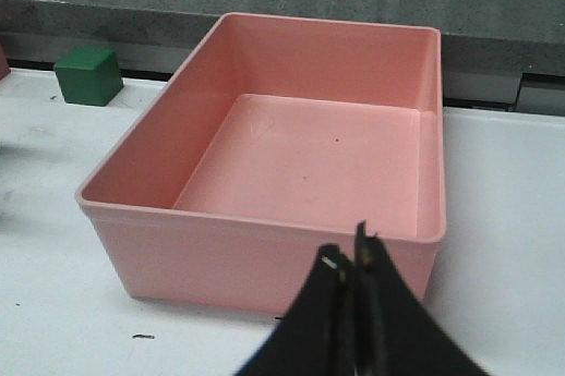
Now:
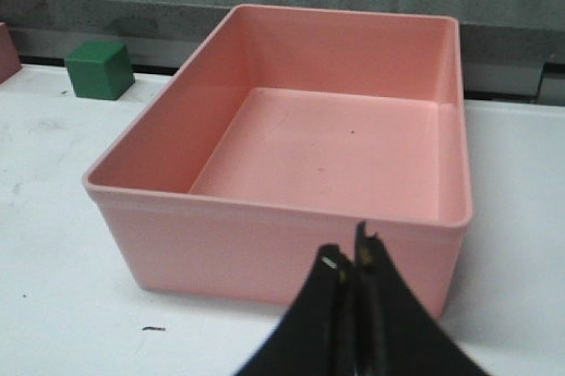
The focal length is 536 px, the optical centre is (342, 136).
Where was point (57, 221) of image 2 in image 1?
[48, 229]
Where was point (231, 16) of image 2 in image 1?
[220, 25]
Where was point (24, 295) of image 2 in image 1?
[17, 304]
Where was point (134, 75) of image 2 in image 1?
[123, 80]
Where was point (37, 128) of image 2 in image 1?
[27, 134]
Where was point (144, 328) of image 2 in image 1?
[134, 336]
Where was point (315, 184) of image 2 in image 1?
[300, 192]
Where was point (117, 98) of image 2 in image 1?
[106, 104]
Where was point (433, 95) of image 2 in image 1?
[415, 103]
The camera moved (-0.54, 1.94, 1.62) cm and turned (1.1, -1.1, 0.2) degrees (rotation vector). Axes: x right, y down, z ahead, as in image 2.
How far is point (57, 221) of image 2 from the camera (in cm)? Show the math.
Same point in image 1: (48, 229)
Lens distortion: small
Without the rotation = (48, 229) rotated by (-1.1, 1.1, -0.2) degrees = (61, 240)
Disparity in y = 240 - 221 = 19 px
Pixels from centre = 240 - 136 = 104 px
Depth = (focal length × move down - pixels from centre × move ahead) / disparity = (536 × 1.94 - 104 × 1.62) / 19 = (1039.84 - 168.48) / 19 = 871.36 / 19 = 45.9 cm
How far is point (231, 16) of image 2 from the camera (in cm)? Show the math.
Same point in image 1: (220, 25)
Lens distortion: small
Without the rotation = (220, 25) rotated by (-1.1, 1.1, -0.2) degrees = (231, 37)
Disparity in y = 37 - 16 = 21 px
Pixels from centre = 37 - 136 = -99 px
Depth = (focal length × move down - pixels from centre × move ahead) / disparity = (536 × 1.94 - (-99) × 1.62) / 21 = (1039.84 - (-160.38)) / 21 = 1200.22 / 21 = 57.2 cm
